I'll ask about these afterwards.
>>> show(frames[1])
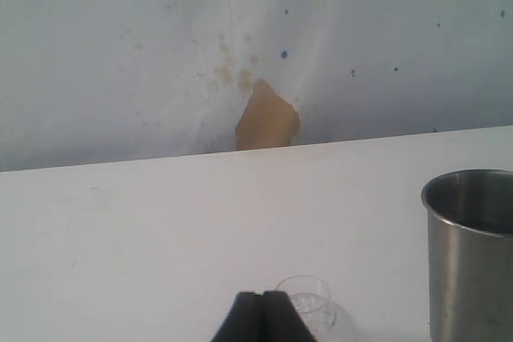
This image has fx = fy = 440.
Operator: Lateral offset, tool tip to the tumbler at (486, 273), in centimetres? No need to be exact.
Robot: 14 right
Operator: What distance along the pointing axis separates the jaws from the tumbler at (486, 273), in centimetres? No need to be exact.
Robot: 14
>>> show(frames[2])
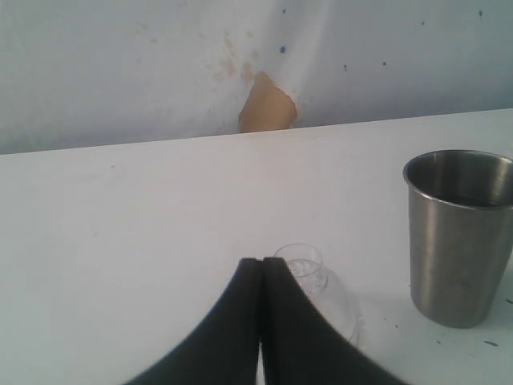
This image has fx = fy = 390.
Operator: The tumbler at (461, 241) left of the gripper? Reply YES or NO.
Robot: NO.
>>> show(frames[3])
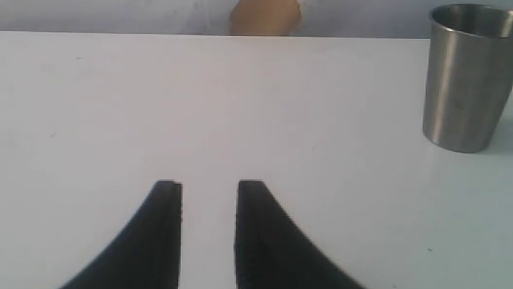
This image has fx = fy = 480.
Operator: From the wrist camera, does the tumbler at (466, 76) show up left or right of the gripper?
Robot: right
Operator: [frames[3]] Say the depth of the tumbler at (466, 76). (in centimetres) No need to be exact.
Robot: 41
